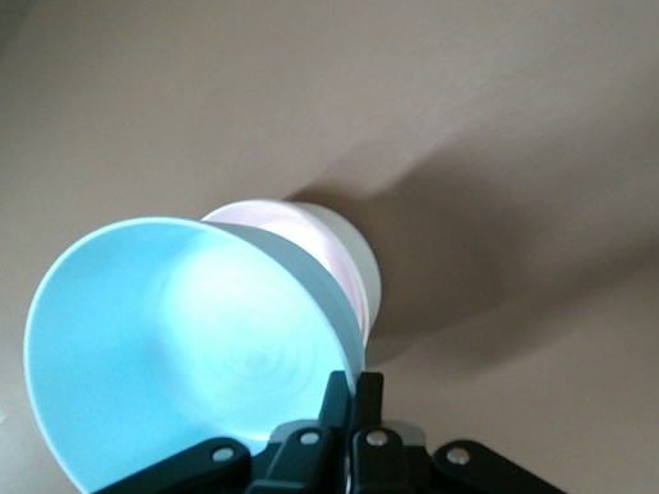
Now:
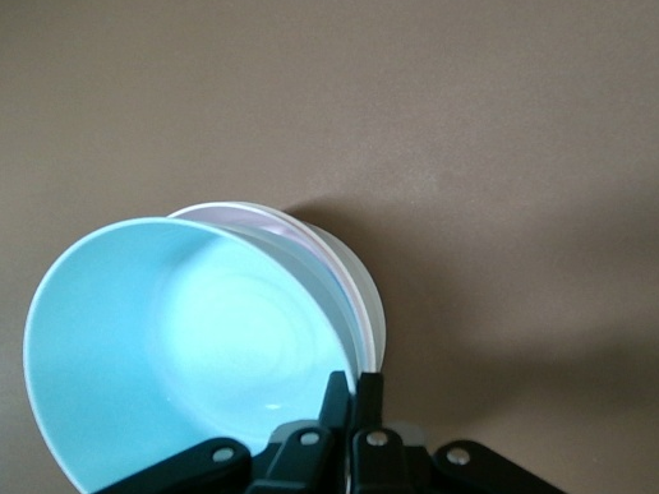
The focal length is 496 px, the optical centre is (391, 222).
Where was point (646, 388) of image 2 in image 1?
[591, 287]
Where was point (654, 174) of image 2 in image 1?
[568, 126]
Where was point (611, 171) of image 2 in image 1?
[536, 130]
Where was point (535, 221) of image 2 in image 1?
[488, 178]
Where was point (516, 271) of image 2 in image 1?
[481, 218]
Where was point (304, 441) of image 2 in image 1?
on the gripper
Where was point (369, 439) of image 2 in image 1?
on the gripper
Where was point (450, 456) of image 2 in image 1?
on the gripper
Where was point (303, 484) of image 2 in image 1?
on the gripper
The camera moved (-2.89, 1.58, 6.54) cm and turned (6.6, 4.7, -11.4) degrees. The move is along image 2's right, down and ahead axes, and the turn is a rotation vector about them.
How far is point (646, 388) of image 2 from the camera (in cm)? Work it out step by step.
Same point in image 1: (591, 287)
Lens distortion: small
With the camera's turn undone = (591, 287) rotated by (-6.6, -4.7, 11.4) degrees = (528, 378)
Parallax in x = 528 - 646 = -118 px
Pixels from centre = 528 - 391 = 137 px
Depth = (focal length × move right - pixels from centre × move ahead) / parallax = (496 × (-2.89) - 137 × 6.54) / (-118) = (-1433.44 - 895.98) / (-118) = -2329.42 / (-118) = 19.7 cm
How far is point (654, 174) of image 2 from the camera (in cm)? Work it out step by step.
Same point in image 1: (568, 126)
Lens distortion: small
With the camera's turn undone = (568, 126) rotated by (-6.6, -4.7, 11.4) degrees = (531, 217)
Parallax in x = 531 - 654 = -123 px
Pixels from centre = 531 - 391 = 140 px
Depth = (focal length × move right - pixels from centre × move ahead) / parallax = (496 × (-2.89) - 140 × 6.54) / (-123) = (-1433.44 - 915.6) / (-123) = -2349.04 / (-123) = 19.1 cm
